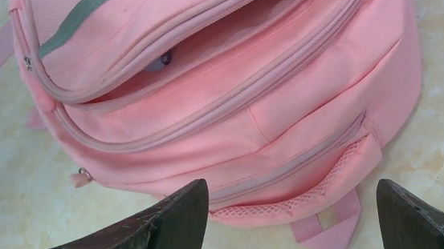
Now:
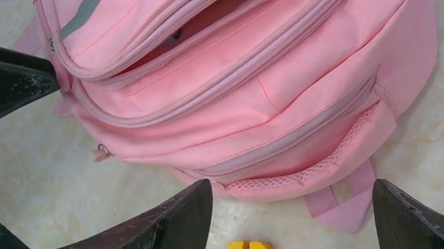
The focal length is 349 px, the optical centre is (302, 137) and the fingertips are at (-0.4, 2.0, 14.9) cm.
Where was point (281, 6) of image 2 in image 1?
[275, 38]
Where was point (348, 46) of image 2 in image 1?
[341, 81]
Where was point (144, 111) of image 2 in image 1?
[130, 137]
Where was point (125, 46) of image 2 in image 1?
[109, 69]
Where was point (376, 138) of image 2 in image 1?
[362, 170]
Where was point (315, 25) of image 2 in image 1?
[309, 59]
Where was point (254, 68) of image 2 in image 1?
[246, 99]
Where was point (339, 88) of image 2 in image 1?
[331, 124]
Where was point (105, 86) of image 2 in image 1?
[89, 111]
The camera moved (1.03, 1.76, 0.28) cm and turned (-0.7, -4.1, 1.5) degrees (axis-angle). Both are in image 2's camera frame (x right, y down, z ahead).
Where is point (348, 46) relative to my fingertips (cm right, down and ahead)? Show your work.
Same point in image 1: (341, 81)
Lens distortion: small
Without the rotation = (341, 81) rotated by (0.7, 4.1, -1.5) degrees = (365, 75)
Disparity in y = 75 - 46 = 29 px
Pixels from centre = 75 - 137 = -62 px
Depth = (focal length · move down - pixels from centre · move ahead) / disparity = (349 · 1.76 - (-62) · 0.28) / 29 = (614.24 - (-17.36)) / 29 = 631.6 / 29 = 21.8 cm
Right of the camera = (x - centre x) · depth / focal length = (348 - 302) · 21.8 / 349 = 2.9 cm
Down from the camera = (y - centre y) · depth / focal length = (46 - 137) · 21.8 / 349 = -5.7 cm
Offset = (right, down, depth) - fingertips = (2.9, -5.7, 21.8) - (-0.4, 2.0, 14.9) = (3.3, -7.7, 6.9) cm
If I closed now, would that point be between the fingertips? no
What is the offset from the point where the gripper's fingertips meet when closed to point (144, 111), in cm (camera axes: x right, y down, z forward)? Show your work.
Same point in image 1: (130, 137)
Lens distortion: small
Without the rotation = (130, 137) rotated by (0.7, 4.1, -1.5) degrees = (160, 137)
Disparity in y = 137 - 111 = 26 px
Pixels from centre = 137 - 137 = 0 px
Depth = (focal length · move down - pixels from centre · move ahead) / disparity = (349 · 1.76 - 0 · 0.28) / 26 = (614.24 - 0) / 26 = 614.24 / 26 = 23.6 cm
Right of the camera = (x - centre x) · depth / focal length = (144 - 302) · 23.6 / 349 = -10.7 cm
Down from the camera = (y - centre y) · depth / focal length = (111 - 137) · 23.6 / 349 = -1.8 cm
Offset = (right, down, depth) - fingertips = (-10.7, -1.8, 23.6) - (-0.4, 2.0, 14.9) = (-10.3, -3.8, 8.7) cm
If I closed now, would that point be between the fingertips? no
